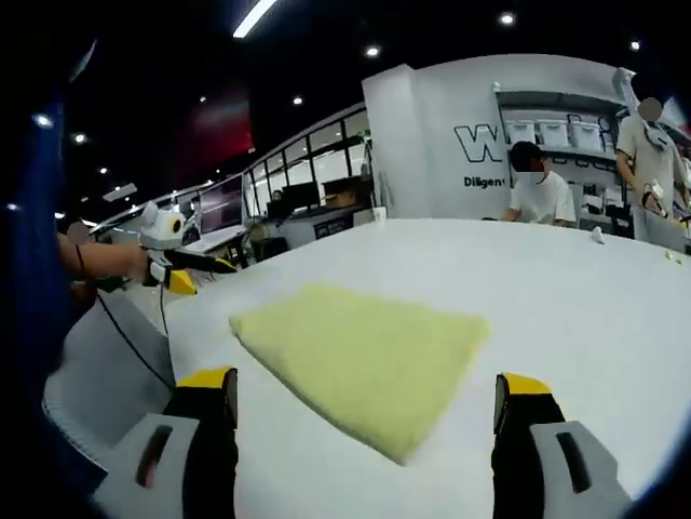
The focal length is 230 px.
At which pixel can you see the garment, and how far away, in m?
(367, 351), 0.279 m

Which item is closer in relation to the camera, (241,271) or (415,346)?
(415,346)

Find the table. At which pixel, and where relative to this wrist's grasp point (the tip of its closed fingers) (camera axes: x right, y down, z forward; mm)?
(529,292), offset (302, -20, 206)

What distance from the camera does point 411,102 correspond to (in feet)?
7.13

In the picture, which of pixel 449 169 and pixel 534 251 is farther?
pixel 449 169

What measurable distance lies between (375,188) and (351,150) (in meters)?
1.70

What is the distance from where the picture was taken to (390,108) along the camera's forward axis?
2363 mm

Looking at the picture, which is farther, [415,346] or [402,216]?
[402,216]

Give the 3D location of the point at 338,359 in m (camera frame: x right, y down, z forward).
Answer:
(-0.025, 0.108, 0.273)

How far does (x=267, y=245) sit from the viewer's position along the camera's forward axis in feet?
9.18

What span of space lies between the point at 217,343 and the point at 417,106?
3041 mm

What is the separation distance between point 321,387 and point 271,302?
28.5 centimetres

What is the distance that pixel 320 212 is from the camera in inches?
107.13

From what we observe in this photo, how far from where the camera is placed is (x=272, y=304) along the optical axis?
45.4 centimetres

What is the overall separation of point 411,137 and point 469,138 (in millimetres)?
713

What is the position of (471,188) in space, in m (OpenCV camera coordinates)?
(1.366, -1.025, 2.405)

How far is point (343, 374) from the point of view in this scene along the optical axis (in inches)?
9.73

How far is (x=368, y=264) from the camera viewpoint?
1.996 ft

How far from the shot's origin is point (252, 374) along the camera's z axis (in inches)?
10.13
